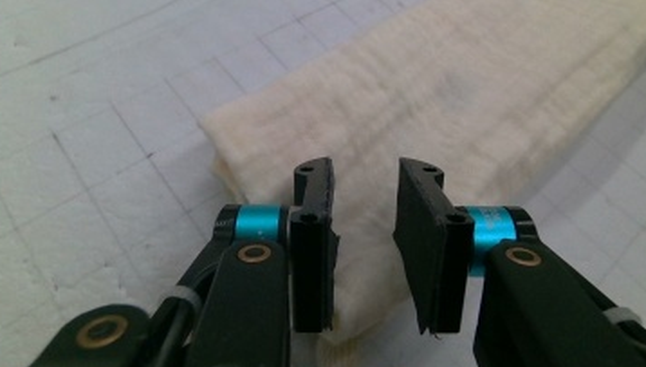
- distance the cloth near (x=486, y=73) to pixel (x=150, y=75): 5.0 inches.
- measured depth of pixel (x=459, y=340): 4.4 inches.
- pixel (x=33, y=172) to pixel (x=459, y=340) dist: 5.3 inches.
- pixel (x=130, y=118) ↔ pixel (x=179, y=129) distance: 0.6 inches.
- farther from camera (pixel (x=349, y=24) vs pixel (x=33, y=172)): Pixel (x=349, y=24).
- deeper of the cloth near (x=486, y=73) and pixel (x=210, y=154): The cloth near (x=486, y=73).
